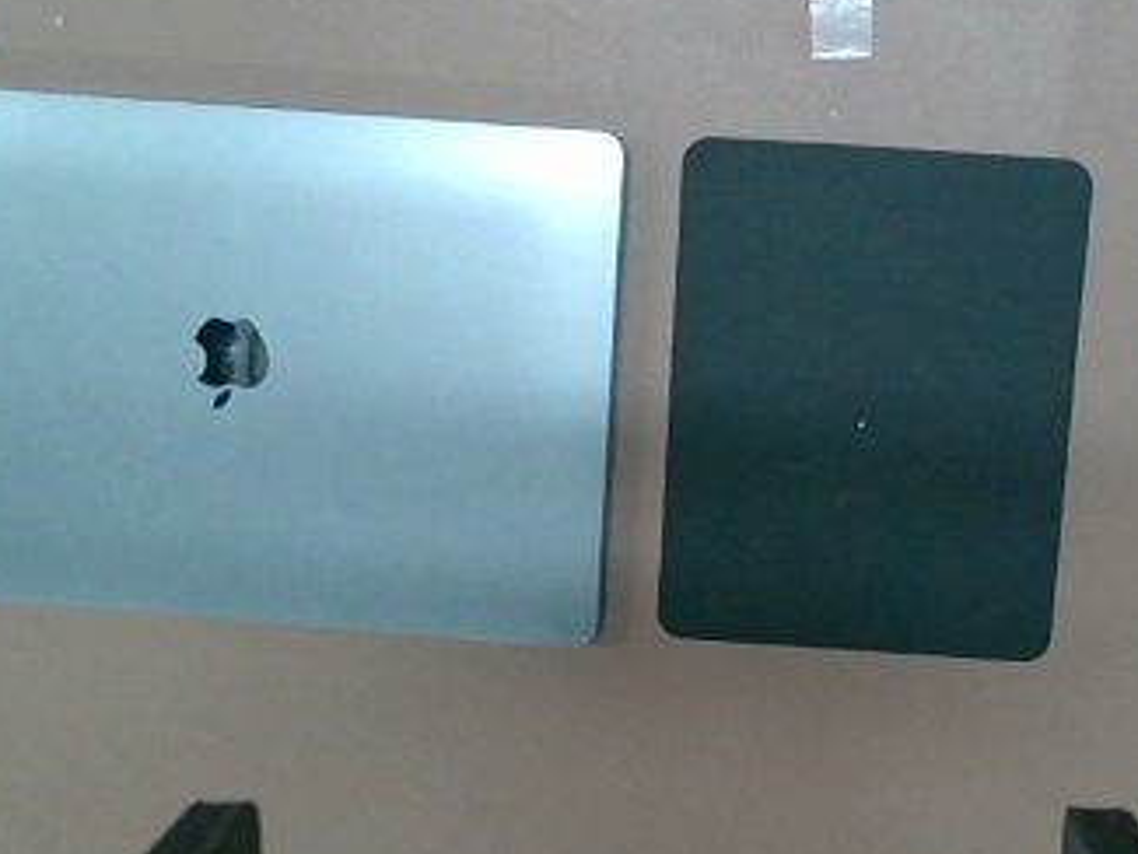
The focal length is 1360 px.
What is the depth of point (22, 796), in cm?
58.4
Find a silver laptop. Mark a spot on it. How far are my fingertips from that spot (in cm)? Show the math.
Where the fingertips would meet: pixel (664, 839), depth ~ 16.4 cm
Silver laptop: pixel (222, 362), depth ~ 54.9 cm
Forward = object depth - fingertip depth = 54.9 - 16.4 = 38.5 cm
Right of the fingertips ~ -20.3 cm
Down from the fingertips ~ -4.8 cm
Total distance = sqrt(forward**2 + right**2 + down**2) = sqrt(38.5**2 + (-20.3)**2 + (-4.8)**2) = 43.8 cm
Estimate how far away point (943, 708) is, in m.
0.567
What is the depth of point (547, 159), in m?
0.535
